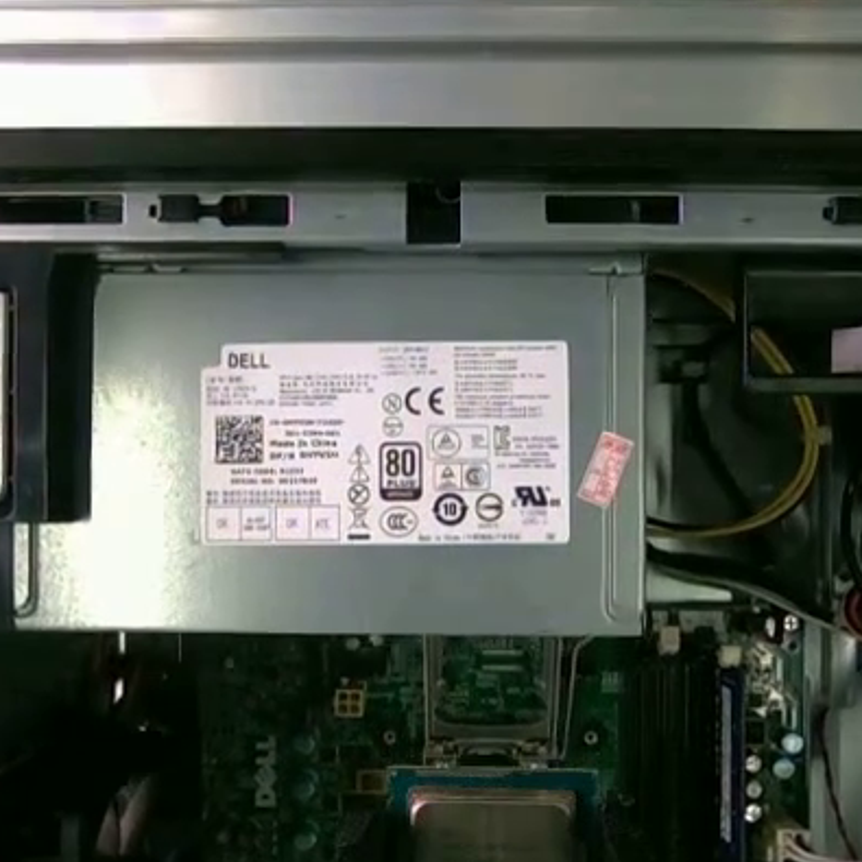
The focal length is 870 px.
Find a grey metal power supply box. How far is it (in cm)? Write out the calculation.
Position in the image: (343, 444)
Edge pixels: (92, 445), (640, 445)
Span in the image = 640 - 92 = 548 px
Physical span: about 11.6 cm
Distance = focal length * physical span / span in the image = 870 * 11.6 / 548 = 18.4 cm
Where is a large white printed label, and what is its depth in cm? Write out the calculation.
Position in the image: (406, 439)
Edge pixels: (201, 446), (567, 443)
Span in the image = sqrt((567 - 201)^2 + (446 - 443)^2) = 366 px
Physical span: about 7.7 cm
Distance = focal length * physical span / span in the image = 870 * 7.7 / 366 = 18.3 cm
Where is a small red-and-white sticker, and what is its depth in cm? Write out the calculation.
Position in the image: (609, 459)
Edge pixels: (593, 502), (618, 434)
Span in the image = sqrt((618 - 593)^2 + (502 - 434)^2) = 72 px
Physical span: about 1.5 cm
Distance = focal length * physical span / span in the image = 870 * 1.5 / 72 = 18.1 cm
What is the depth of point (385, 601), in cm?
18.2
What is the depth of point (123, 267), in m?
0.18
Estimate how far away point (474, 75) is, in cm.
34.1
